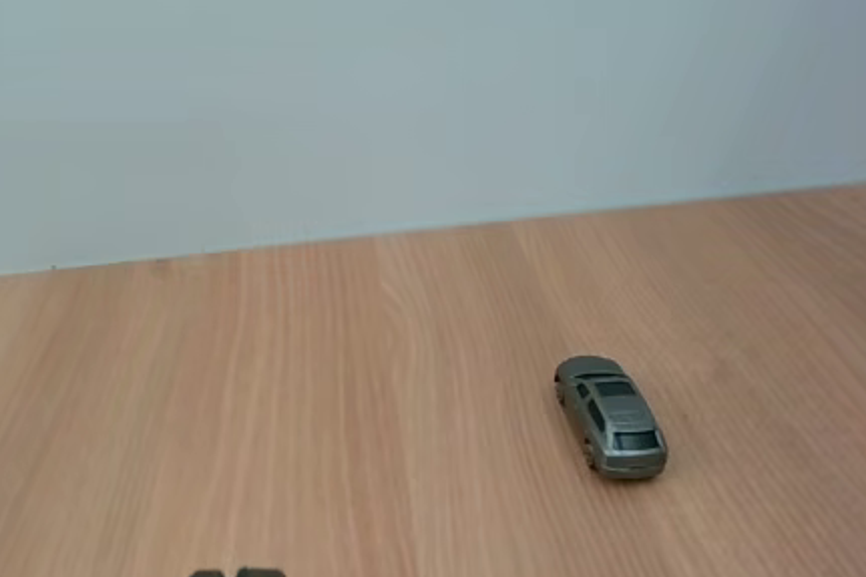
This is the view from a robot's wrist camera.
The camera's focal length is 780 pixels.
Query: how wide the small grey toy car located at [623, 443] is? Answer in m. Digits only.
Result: 0.026
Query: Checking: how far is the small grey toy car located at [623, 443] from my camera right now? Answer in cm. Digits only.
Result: 28.2
